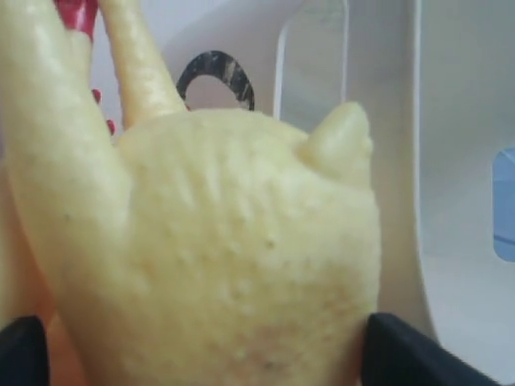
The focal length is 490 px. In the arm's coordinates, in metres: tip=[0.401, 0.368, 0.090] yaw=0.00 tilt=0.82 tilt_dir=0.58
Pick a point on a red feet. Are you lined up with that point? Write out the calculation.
Red feet: pixel (77, 20)
Going straight down, the gripper lands at: (202, 349)
Offset right in the image: about -0.009 m
Offset up in the image: about 0.095 m
Image right, in the arm's axes = (cos(yaw), sin(yaw)) = (cos(0.00), sin(0.00)) = (1.000, 0.000)
Image up, in the arm's axes = (-sin(yaw), cos(yaw)) = (0.000, 1.000)
Move = offset right * image right + offset up * image up = -0.009 * (1.000, 0.000) + 0.095 * (0.000, 1.000) = (-0.009, 0.095) m
New position = tip + move = (0.401, 0.368) + (-0.009, 0.095) = (0.392, 0.463) m
Distance to move = sqrt((-0.009)^2 + 0.095^2) = 0.095 m
Lined up (within 0.02 m)? 0.095 >= 0.02, so no
